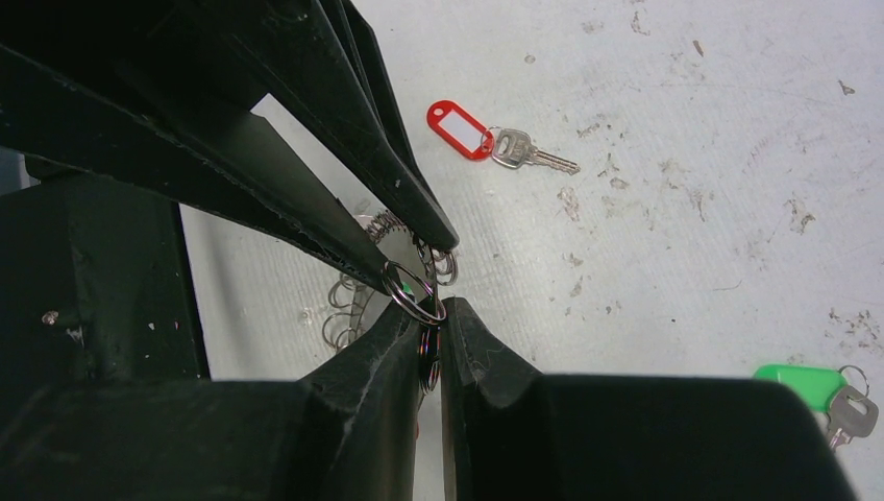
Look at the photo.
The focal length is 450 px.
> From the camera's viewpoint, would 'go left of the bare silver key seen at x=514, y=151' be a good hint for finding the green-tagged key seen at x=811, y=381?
no
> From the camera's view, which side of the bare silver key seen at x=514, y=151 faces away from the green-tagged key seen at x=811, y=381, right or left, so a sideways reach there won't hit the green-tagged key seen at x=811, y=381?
left
